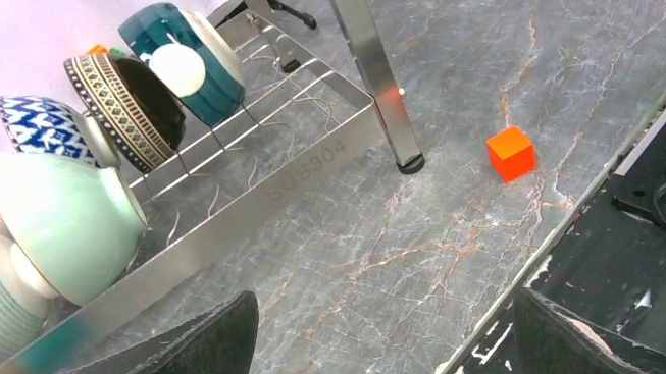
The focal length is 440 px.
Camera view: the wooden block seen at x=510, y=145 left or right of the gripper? Right
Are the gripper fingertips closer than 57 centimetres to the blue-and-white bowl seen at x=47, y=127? Yep
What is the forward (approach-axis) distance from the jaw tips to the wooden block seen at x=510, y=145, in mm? Approx. 173 millimetres
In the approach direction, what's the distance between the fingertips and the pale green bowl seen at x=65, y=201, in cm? Approx. 12.5 centimetres
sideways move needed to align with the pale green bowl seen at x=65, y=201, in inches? 8.2 inches to the left
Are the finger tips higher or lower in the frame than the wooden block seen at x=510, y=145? Lower
